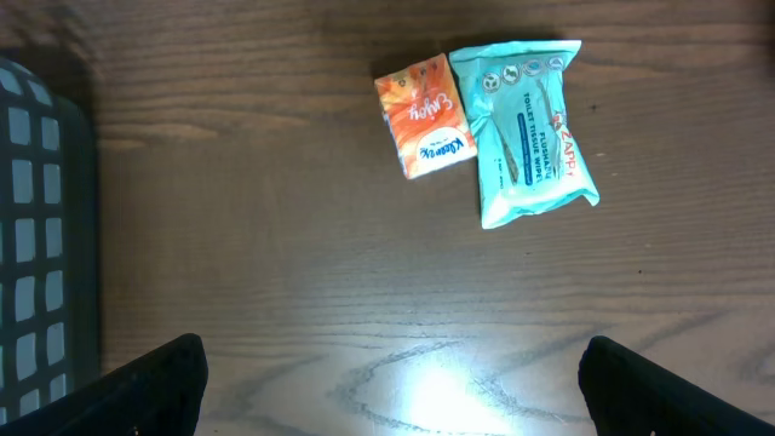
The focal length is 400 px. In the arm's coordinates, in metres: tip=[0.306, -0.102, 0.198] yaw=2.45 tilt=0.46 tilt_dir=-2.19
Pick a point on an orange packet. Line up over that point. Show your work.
Orange packet: at (424, 113)
Going straight down, the gripper lands at: (399, 263)
Offset right in the image ≈ 0.016 m
Offset up in the image ≈ 0.107 m
Image right, in the arm's axes = (cos(yaw), sin(yaw)) = (cos(2.45), sin(2.45)) = (-0.770, 0.638)
Image up, in the arm's axes = (-sin(yaw), cos(yaw)) = (-0.638, -0.770)
Move = offset right × image right + offset up × image up = 0.016 × (-0.770, 0.638) + 0.107 × (-0.638, -0.770) = (-0.081, -0.072) m
Goal = tip + move = (0.306, -0.102) + (-0.081, -0.072) = (0.225, -0.174) m
Distance to move = √((-0.081)² + (-0.072)²) = 0.108 m
Lined up before the move (within 0.02 m)? 0.108 ≥ 0.02, so no
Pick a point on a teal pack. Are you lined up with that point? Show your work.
Teal pack: at (534, 173)
Going straight down, the gripper lands at: (399, 263)
Offset right in the image ≈ 0.088 m
Offset up in the image ≈ 0.064 m
Image right, in the arm's axes = (cos(yaw), sin(yaw)) = (cos(2.45), sin(2.45)) = (-0.770, 0.638)
Image up, in the arm's axes = (-sin(yaw), cos(yaw)) = (-0.638, -0.770)
Move = offset right × image right + offset up × image up = 0.088 × (-0.770, 0.638) + 0.064 × (-0.638, -0.770) = (-0.109, 0.007) m
Goal = tip + move = (0.306, -0.102) + (-0.109, 0.007) = (0.197, -0.095) m
Distance to move = √((-0.109)² + 0.007²) = 0.109 m
Lined up (within 0.02 m)? 0.109 ≥ 0.02, so no
